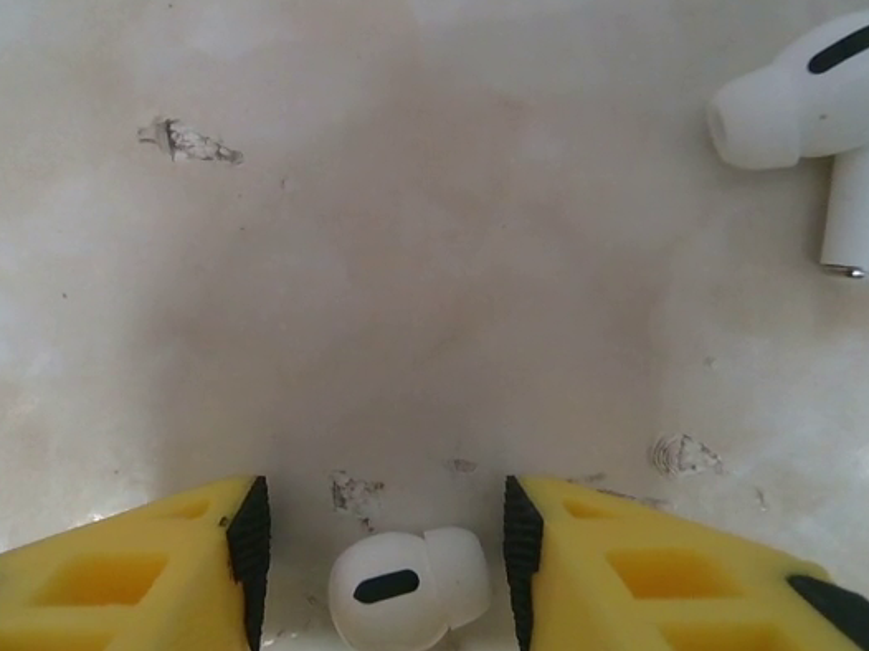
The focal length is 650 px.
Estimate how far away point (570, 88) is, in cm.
8.6
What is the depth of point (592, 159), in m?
0.09
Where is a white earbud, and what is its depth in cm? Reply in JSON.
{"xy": [410, 587], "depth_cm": 8.7}
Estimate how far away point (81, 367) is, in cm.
9.1
